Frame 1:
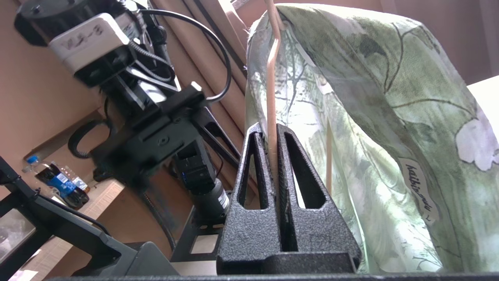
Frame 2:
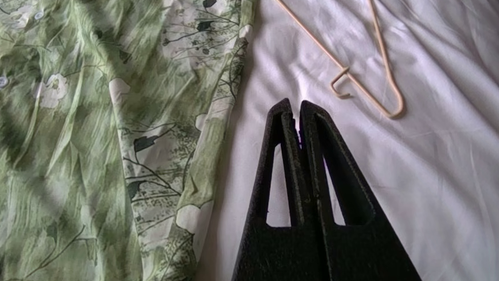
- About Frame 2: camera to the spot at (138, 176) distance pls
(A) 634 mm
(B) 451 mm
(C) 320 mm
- (C)
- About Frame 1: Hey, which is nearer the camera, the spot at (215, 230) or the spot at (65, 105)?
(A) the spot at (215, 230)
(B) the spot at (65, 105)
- (A)
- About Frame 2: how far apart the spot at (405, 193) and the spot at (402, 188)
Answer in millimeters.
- 5 mm
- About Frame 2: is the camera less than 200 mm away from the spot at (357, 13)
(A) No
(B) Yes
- (A)
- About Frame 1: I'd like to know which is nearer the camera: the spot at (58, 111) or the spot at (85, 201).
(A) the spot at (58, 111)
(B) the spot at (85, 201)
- (B)
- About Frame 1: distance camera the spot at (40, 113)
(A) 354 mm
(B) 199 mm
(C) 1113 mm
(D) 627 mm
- (C)
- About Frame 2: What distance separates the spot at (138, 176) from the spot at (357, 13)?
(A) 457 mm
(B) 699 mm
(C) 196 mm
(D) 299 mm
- (D)
